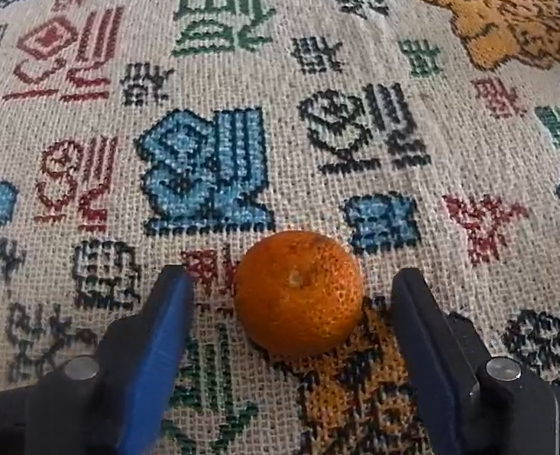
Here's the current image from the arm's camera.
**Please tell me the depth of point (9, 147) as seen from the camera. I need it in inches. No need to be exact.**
6 in.

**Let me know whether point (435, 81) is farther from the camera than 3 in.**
Yes.

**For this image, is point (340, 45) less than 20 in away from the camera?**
Yes.

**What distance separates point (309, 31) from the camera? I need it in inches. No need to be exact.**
7 in.

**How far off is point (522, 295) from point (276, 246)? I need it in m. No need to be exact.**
0.08 m.

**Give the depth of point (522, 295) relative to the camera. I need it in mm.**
129 mm.

